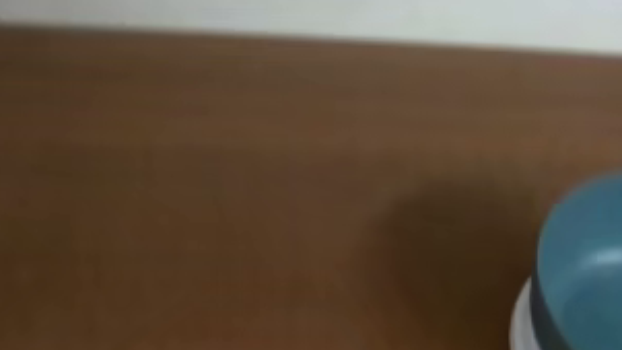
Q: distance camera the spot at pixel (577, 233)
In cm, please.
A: Approximately 39.9 cm.
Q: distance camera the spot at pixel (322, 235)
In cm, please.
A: Approximately 49.4 cm.
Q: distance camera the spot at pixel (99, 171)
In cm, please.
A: Approximately 52.6 cm.
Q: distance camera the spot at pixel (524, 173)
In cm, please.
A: Approximately 55.3 cm.
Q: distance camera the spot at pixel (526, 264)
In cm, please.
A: Approximately 48.6 cm.
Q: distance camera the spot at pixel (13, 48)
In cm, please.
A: Approximately 62.5 cm.
